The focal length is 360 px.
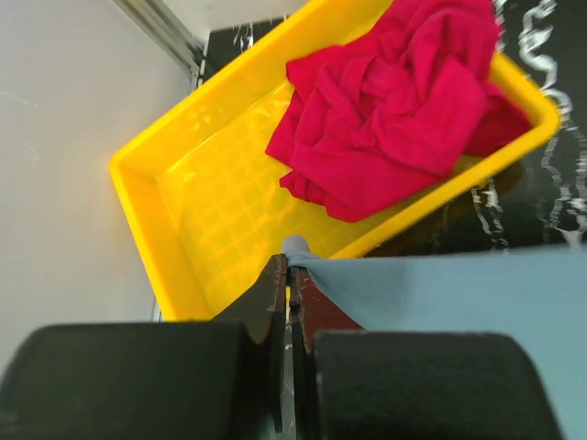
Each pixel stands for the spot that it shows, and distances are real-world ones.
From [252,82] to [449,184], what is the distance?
240 mm

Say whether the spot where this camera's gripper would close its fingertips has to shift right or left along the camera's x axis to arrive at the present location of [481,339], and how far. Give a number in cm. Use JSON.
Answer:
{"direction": "right", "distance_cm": 2.0}

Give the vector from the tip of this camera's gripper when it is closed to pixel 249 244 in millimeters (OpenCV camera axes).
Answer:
(-47, 3, 239)

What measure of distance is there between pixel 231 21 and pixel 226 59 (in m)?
0.047

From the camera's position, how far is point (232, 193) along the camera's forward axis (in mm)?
408

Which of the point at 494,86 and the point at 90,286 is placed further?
the point at 90,286

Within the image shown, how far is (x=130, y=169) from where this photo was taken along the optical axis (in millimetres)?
409

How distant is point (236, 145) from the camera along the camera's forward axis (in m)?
0.420

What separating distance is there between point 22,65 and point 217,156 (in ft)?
0.641

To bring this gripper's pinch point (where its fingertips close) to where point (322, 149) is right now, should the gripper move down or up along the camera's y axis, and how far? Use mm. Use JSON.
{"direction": "up", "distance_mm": 83}

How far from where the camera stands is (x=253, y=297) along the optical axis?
10.1cm

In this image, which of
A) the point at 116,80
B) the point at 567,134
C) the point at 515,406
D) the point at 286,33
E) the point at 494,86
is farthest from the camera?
the point at 116,80

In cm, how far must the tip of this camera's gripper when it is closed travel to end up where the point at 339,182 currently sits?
17.0

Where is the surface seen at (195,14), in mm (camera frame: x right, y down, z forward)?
(-126, -266, 450)

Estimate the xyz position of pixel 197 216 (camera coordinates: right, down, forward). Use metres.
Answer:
(-0.113, -0.008, 0.417)

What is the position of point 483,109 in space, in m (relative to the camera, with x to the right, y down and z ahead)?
(0.149, -0.090, 0.279)

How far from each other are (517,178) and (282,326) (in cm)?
31.7

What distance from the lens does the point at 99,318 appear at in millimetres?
383

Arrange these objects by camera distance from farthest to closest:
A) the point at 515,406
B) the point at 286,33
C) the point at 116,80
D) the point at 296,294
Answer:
the point at 116,80 → the point at 286,33 → the point at 296,294 → the point at 515,406

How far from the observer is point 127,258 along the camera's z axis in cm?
42.0

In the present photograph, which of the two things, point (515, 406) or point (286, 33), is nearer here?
point (515, 406)

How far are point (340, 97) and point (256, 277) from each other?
0.648ft

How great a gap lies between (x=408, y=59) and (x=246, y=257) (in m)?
0.245

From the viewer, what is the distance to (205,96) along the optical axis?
38.1 centimetres

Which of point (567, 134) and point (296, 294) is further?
point (567, 134)

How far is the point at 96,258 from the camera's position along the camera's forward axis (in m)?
0.382

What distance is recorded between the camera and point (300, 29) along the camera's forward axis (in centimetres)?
36.6
